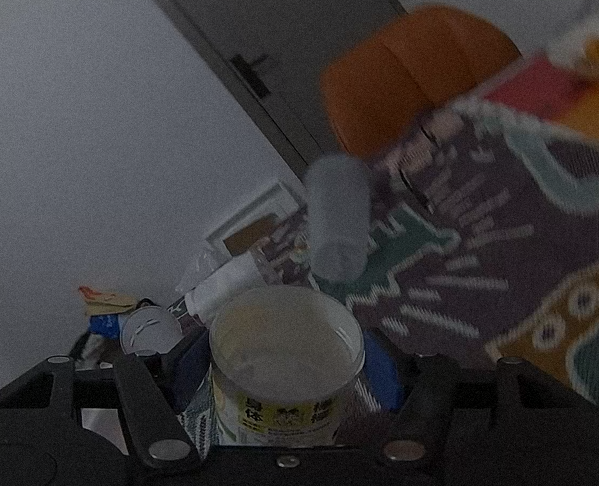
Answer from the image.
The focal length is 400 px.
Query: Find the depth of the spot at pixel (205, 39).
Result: ~5.1 feet
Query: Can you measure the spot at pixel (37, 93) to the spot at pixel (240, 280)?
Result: ~5.9 feet
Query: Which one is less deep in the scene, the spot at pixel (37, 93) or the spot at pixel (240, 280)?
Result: The spot at pixel (240, 280)
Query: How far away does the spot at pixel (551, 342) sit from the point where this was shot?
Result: ~0.6 feet
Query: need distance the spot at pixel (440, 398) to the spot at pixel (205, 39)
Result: ~5.8 feet
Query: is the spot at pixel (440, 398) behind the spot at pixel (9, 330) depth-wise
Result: No
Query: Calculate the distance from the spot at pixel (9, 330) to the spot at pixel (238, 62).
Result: ~6.7 feet
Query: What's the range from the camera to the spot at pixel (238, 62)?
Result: ~5.2 feet
